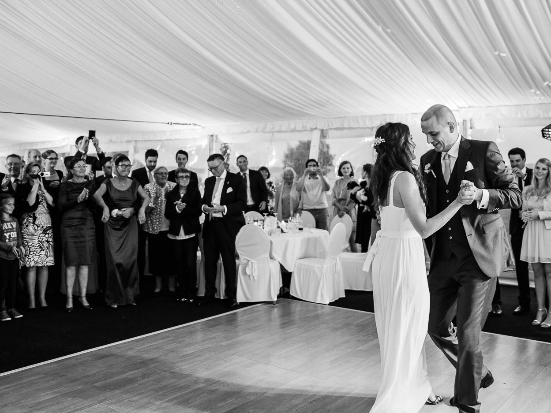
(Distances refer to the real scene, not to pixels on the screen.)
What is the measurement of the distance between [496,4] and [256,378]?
3932mm

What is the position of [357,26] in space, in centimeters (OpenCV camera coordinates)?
(90, -195, 590)

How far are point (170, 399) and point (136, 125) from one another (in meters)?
9.39

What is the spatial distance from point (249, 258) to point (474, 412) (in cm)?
348

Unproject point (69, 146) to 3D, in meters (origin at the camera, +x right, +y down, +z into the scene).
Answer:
(-5.32, -1.53, 13.88)

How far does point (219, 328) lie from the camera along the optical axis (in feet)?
16.2

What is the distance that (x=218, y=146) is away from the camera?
11.1 meters

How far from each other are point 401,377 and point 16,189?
462cm

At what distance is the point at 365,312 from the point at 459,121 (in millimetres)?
3663

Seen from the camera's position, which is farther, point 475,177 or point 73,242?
point 73,242

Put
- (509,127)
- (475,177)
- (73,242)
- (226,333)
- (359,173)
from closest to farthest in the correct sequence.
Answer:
(475,177) < (226,333) < (73,242) < (509,127) < (359,173)

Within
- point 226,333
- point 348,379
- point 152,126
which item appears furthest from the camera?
point 152,126

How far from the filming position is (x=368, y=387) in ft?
11.2

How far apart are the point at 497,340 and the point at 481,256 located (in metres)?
2.28

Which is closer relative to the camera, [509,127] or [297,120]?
[509,127]

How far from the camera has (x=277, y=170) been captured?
34.9ft

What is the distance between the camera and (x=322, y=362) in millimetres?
3925

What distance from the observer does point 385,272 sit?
2751 mm

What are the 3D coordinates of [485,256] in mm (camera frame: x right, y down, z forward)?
(1046, 250, 2661)

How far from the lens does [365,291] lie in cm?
671

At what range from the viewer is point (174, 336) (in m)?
4.67

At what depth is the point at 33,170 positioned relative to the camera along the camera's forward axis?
18.5 ft

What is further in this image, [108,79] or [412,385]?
[108,79]
